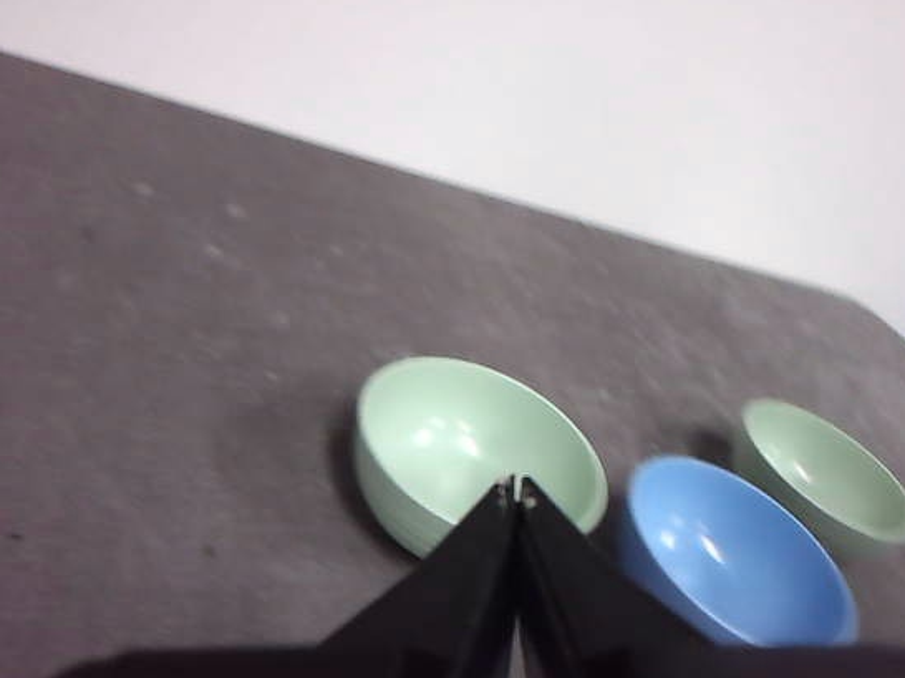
Question: Please report the left/right offset of the green bowl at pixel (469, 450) from the gripper.
Options: 2.8 cm right | 2.8 cm left
Answer: 2.8 cm left

Question: How far is the green bowl in front of your fingers, counting only the direction they point?
Options: 59.5 cm | 29.1 cm
Answer: 29.1 cm

